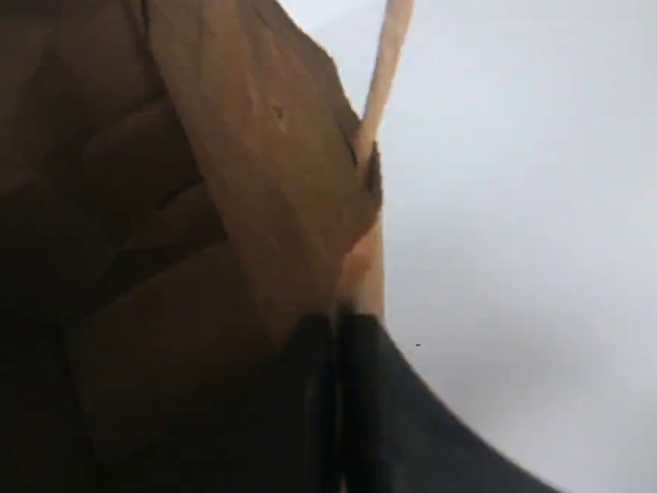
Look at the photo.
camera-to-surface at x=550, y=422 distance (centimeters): 32.8
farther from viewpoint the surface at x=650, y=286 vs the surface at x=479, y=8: surface at x=479, y=8
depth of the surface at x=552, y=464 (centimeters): 32.1
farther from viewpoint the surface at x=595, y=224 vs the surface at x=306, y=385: surface at x=595, y=224
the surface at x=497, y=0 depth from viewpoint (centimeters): 42.0
